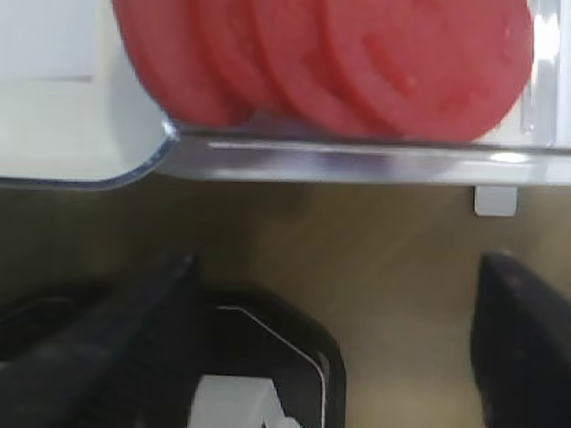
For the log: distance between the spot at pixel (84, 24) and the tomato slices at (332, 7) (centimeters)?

10.1 cm

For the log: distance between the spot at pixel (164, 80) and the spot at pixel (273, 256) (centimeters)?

90.3 cm

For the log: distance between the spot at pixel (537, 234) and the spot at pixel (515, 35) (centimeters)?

88.1 cm

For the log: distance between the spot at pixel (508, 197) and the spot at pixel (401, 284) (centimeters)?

21.5 cm

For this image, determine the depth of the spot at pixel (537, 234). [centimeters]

103.0 cm

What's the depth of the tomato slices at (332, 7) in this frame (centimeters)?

18.4 cm

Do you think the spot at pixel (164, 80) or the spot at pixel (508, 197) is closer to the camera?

the spot at pixel (164, 80)

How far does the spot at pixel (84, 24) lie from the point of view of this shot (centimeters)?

24.0 cm

